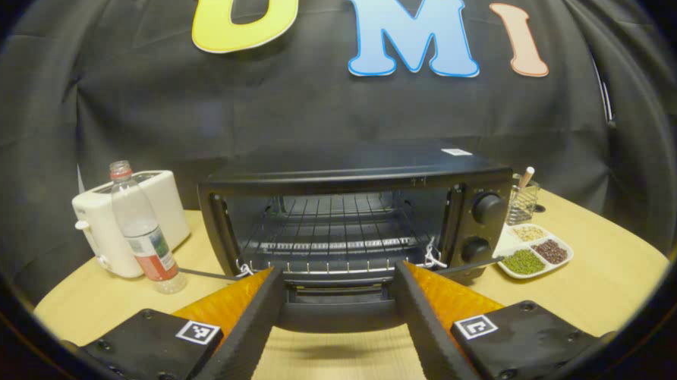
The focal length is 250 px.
<question>distance from point (470,187) to point (140,88)? (Unit: centimeters) Format: JSON</question>
<answer>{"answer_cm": 79.2}</answer>
<question>Along the viewing direction, how far away is point (261,176)? (Unit: centimeters) Format: JSON</question>
<answer>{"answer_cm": 23.3}</answer>
<question>Could you estimate how far point (313,114) is from the camera? (Unit: centimeters) Format: JSON</question>
<answer>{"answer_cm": 52.6}</answer>
<question>Find the distance between point (140,88) and the camera. (Unit: centimeters) Format: JSON</question>
<answer>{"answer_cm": 45.4}</answer>
